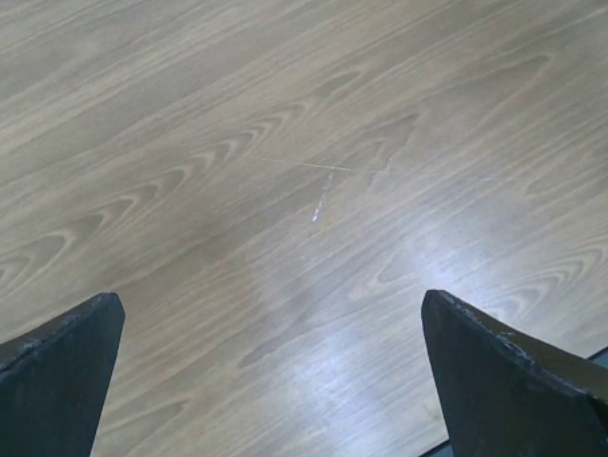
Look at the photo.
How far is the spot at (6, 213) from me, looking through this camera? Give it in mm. 420 mm
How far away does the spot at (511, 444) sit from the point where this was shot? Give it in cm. 10 cm
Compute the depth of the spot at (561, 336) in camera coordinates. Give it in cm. 45 cm
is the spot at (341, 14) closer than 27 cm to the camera no
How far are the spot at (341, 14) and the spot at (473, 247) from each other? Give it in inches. 9 in
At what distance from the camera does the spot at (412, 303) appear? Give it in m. 0.44 m
